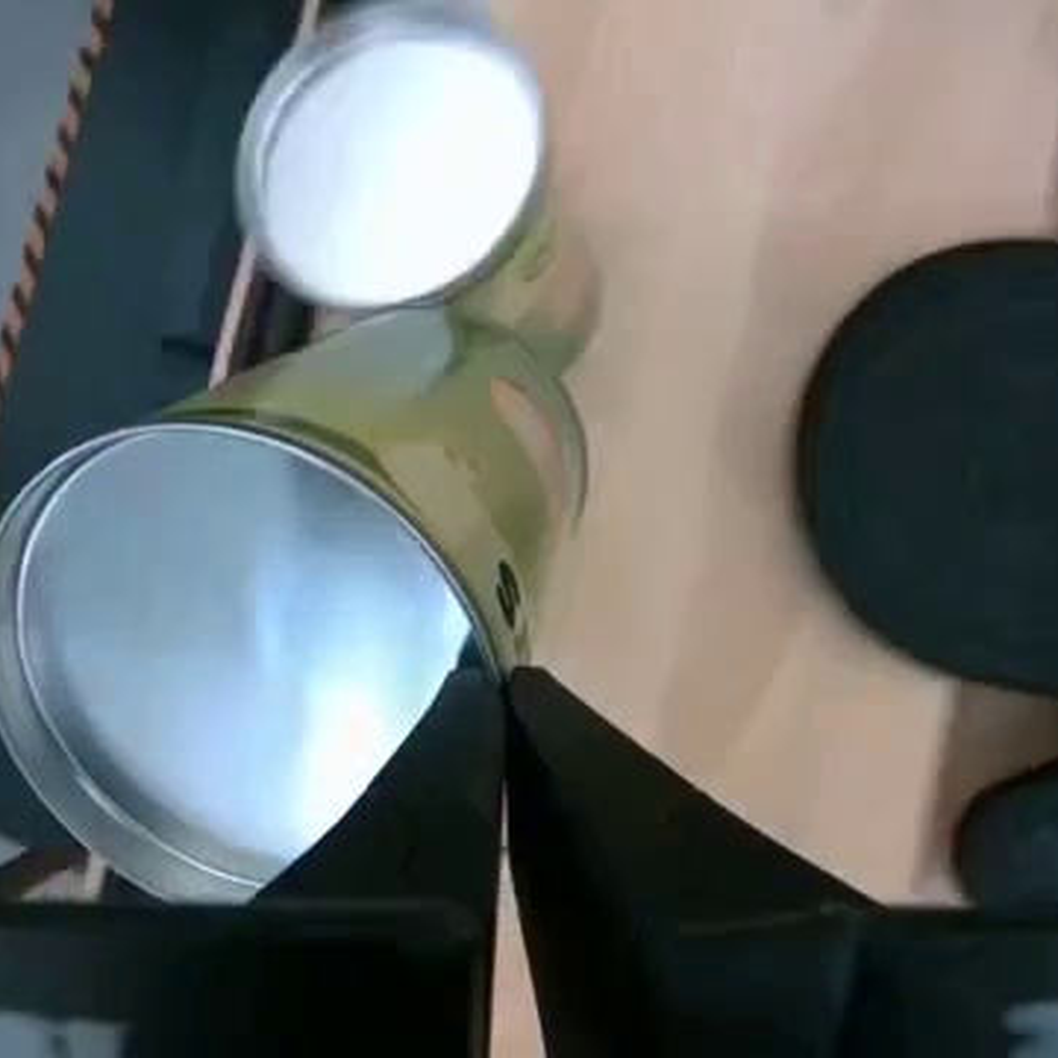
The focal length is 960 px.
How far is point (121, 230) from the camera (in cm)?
121.0
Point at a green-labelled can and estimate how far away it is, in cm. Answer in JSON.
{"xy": [342, 559], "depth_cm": 12.5}
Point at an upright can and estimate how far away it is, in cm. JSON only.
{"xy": [398, 160], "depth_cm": 19.7}
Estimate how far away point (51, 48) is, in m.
1.318
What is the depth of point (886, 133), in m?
0.254
